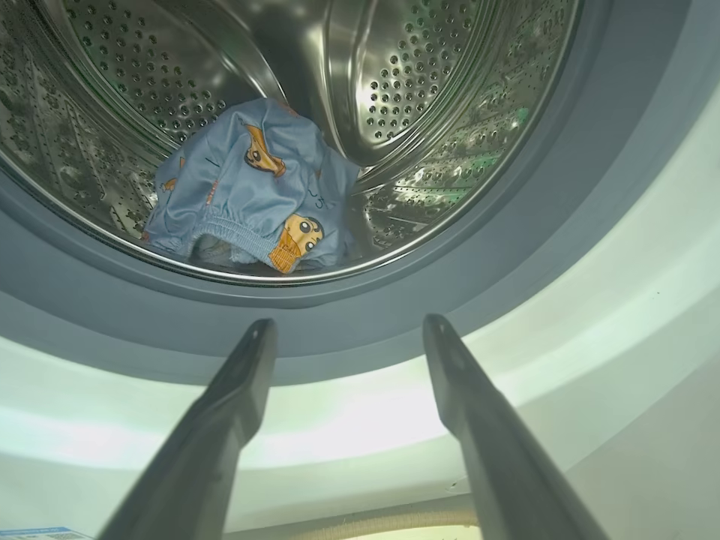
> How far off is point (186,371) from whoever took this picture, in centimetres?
19.6 cm
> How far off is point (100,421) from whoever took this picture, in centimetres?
20.5 cm
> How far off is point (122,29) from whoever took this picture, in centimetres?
34.7 cm
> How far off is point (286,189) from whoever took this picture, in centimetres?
25.0 cm
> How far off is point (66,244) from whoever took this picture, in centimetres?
18.6 cm
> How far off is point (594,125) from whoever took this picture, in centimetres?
14.1 cm
